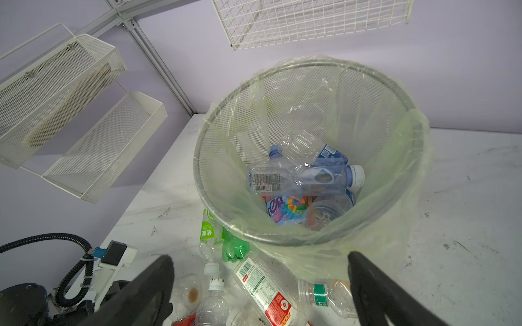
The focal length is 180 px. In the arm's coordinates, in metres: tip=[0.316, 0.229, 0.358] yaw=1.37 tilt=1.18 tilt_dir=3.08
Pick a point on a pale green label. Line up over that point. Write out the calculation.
Pale green label: at (319, 288)
Spot straight below the gripper: (313, 301)
Gap right in the image ~ 0.015 m
Gap up in the image ~ 0.017 m
Image right, in the arm's axes = (cos(yaw), sin(yaw)) = (cos(1.37), sin(1.37)) = (0.199, 0.980)
Image up, in the arm's axes = (-sin(yaw), cos(yaw)) = (-0.980, 0.199)
Move = gap right * image right + gap up * image up = 0.015 * (0.199, 0.980) + 0.017 * (-0.980, 0.199) = (-0.014, 0.018) m
Target = tip + move = (0.316, 0.229) + (-0.014, 0.018) = (0.302, 0.247) m
Distance to move = sqrt((-0.014)**2 + 0.018**2) = 0.023 m
Already lined up (within 0.02 m)? 0.023 >= 0.02, so no
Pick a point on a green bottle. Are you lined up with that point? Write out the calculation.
Green bottle: at (236, 248)
Spot straight below the gripper: (313, 301)
Gap right in the image ~ -0.145 m
Gap up in the image ~ 0.091 m
Image right, in the arm's axes = (cos(yaw), sin(yaw)) = (cos(1.37), sin(1.37)) = (0.199, 0.980)
Image up, in the arm's axes = (-sin(yaw), cos(yaw)) = (-0.980, 0.199)
Move = gap right * image right + gap up * image up = -0.145 * (0.199, 0.980) + 0.091 * (-0.980, 0.199) = (-0.118, -0.124) m
Target = tip + move = (0.316, 0.229) + (-0.118, -0.124) = (0.198, 0.105) m
Distance to move = sqrt((-0.118)**2 + (-0.124)**2) = 0.171 m
Lined up (within 0.02 m)? 0.171 >= 0.02, so no
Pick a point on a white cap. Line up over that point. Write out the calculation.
White cap: at (211, 269)
Spot straight below the gripper: (313, 301)
Gap right in the image ~ -0.209 m
Gap up in the image ~ 0.058 m
Image right, in the arm's axes = (cos(yaw), sin(yaw)) = (cos(1.37), sin(1.37)) = (0.199, 0.980)
Image up, in the arm's axes = (-sin(yaw), cos(yaw)) = (-0.980, 0.199)
Move = gap right * image right + gap up * image up = -0.209 * (0.199, 0.980) + 0.058 * (-0.980, 0.199) = (-0.098, -0.193) m
Target = tip + move = (0.316, 0.229) + (-0.098, -0.193) = (0.218, 0.036) m
Distance to move = sqrt((-0.098)**2 + (-0.193)**2) = 0.216 m
Already lined up (within 0.02 m)? 0.216 >= 0.02, so no
